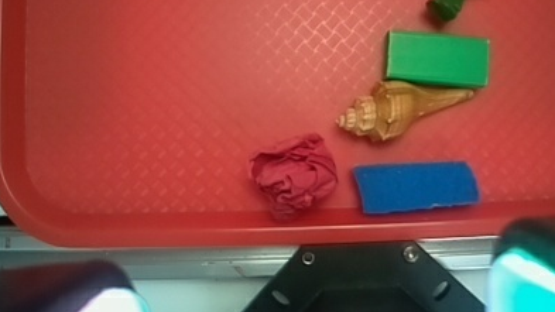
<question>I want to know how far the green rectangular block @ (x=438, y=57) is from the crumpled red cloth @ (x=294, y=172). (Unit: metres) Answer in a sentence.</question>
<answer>The segment joining the green rectangular block @ (x=438, y=57) and the crumpled red cloth @ (x=294, y=172) has a length of 0.108 m.</answer>
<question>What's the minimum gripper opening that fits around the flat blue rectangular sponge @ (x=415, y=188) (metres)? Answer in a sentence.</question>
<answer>A grasp on the flat blue rectangular sponge @ (x=415, y=188) requires a jaw opening of about 0.029 m.</answer>
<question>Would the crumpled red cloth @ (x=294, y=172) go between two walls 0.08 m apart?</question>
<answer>Yes</answer>
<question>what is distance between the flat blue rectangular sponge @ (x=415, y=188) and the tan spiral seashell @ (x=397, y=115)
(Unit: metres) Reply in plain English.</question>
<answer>Straight-line distance, the flat blue rectangular sponge @ (x=415, y=188) to the tan spiral seashell @ (x=397, y=115): 0.045 m.</answer>
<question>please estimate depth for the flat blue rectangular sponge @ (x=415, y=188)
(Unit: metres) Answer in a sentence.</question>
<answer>The depth of the flat blue rectangular sponge @ (x=415, y=188) is 0.273 m.</answer>
